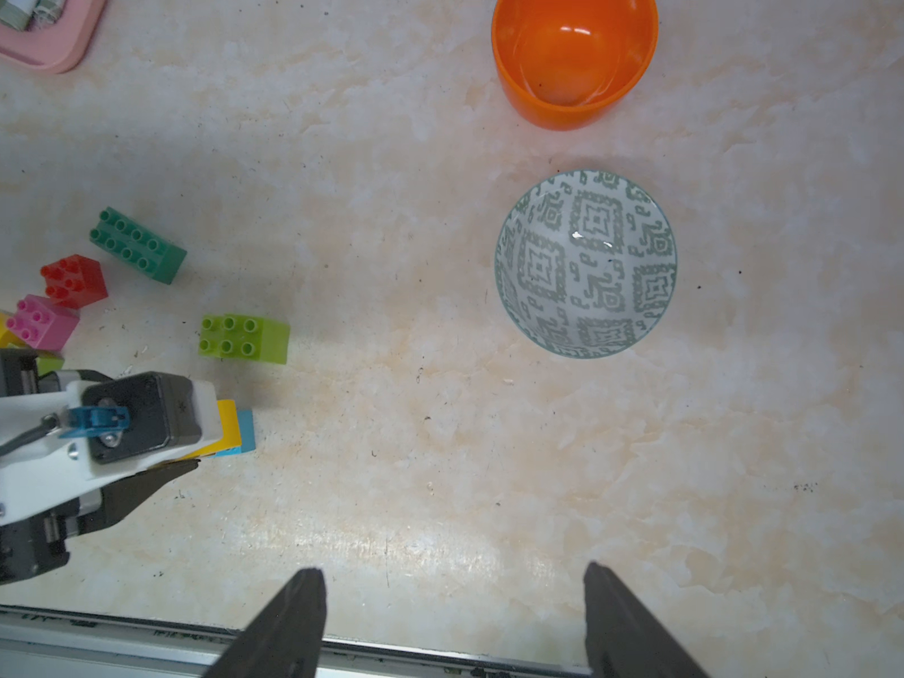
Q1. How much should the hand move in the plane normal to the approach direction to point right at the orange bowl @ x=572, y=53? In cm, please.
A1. It's 8.4 centimetres to the right and 15.2 centimetres up.

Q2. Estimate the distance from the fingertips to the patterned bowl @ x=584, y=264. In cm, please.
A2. About 23.8 centimetres from the patterned bowl @ x=584, y=264.

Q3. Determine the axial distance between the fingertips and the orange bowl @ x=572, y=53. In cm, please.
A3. 28.8 centimetres in the pointing direction.

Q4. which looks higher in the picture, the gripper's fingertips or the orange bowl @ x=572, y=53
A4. The orange bowl @ x=572, y=53 is higher in the picture.

